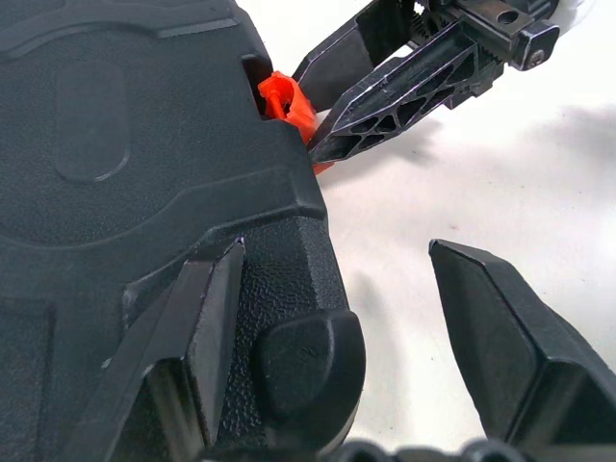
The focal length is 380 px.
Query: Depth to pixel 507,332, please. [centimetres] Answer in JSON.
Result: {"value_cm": 6.8}
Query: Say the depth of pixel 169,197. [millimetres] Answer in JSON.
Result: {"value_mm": 119}
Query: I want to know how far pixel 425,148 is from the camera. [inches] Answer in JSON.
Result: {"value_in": 7.2}
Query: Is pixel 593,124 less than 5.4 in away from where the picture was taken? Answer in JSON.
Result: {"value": false}
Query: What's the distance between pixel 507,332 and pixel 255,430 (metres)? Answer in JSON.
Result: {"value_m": 0.059}
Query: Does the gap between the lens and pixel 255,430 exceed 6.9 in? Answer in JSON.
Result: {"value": false}
